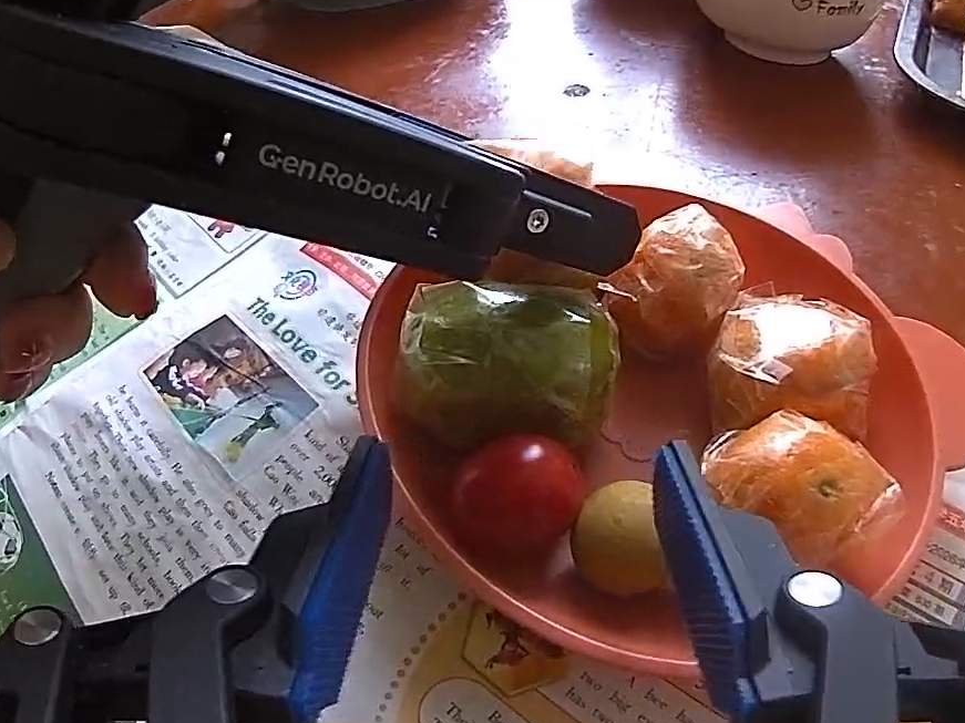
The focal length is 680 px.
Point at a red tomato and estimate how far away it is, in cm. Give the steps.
Location: (516, 496)
Endpoints: (454, 475), (574, 521)
Apparent span = sqrt((574 - 454)^2 + (521 - 475)^2) = 129 px
Real span: about 2.8 cm
Distance = focal length * real span / apparent span = 680 * 2.8 / 129 = 14.8 cm
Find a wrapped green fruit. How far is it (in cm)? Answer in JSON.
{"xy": [507, 361], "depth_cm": 14.8}
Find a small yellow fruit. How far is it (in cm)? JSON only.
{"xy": [618, 538], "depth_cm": 13.7}
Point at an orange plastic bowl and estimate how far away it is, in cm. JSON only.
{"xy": [915, 400], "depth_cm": 15.1}
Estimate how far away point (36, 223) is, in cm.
9.3
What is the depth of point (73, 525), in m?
0.17
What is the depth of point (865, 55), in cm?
32.9
